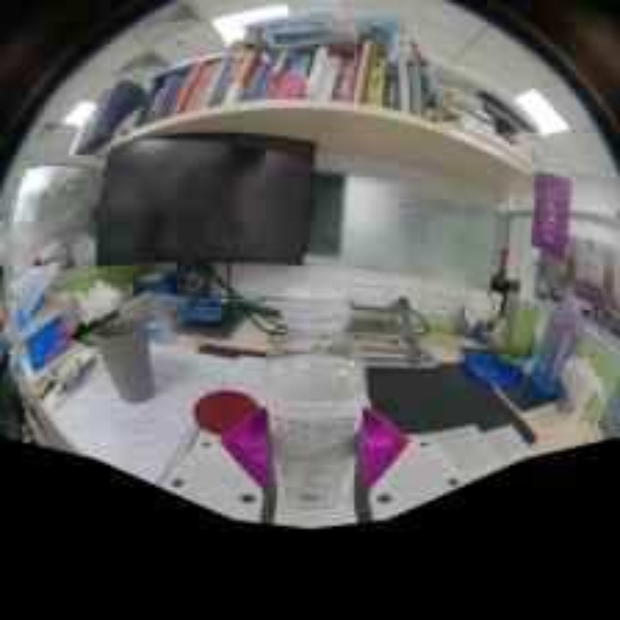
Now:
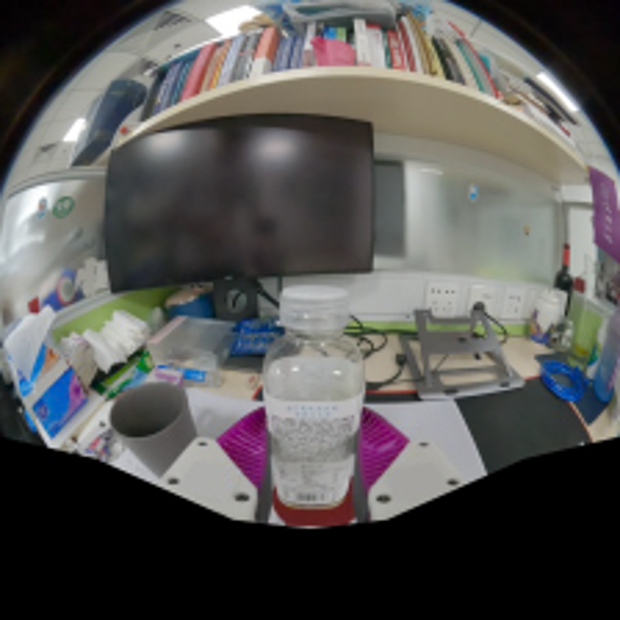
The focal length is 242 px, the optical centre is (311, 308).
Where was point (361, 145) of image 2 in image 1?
[302, 163]
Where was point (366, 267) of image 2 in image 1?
[297, 261]
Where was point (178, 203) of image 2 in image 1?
[158, 198]
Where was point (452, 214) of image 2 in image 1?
[382, 221]
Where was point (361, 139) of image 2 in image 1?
[303, 158]
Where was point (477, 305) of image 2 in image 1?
[400, 300]
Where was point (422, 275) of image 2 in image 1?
[349, 271]
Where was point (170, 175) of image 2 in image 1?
[155, 176]
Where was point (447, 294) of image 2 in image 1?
[371, 288]
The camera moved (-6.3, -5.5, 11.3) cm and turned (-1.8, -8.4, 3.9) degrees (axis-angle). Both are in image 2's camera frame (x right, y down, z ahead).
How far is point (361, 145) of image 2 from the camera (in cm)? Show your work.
In image 1: (302, 163)
Lens distortion: too large to triangulate
Depth ≈ 38.4 cm
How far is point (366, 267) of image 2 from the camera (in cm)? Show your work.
In image 1: (297, 261)
Lens distortion: small
Without the rotation = (297, 261) rotated by (1.8, 8.4, -3.9) degrees = (329, 253)
Disparity in x = 329 - 366 = -37 px
Pixels from centre = 329 - 311 = 18 px
Depth = (focal length × move right - pixels from centre × move ahead) / disparity = (242 × (-6.3) - 18 × 11.3) / (-37) = (-1524.6 - 203.4) / (-37) = -1728 / (-37) = 46.7 cm
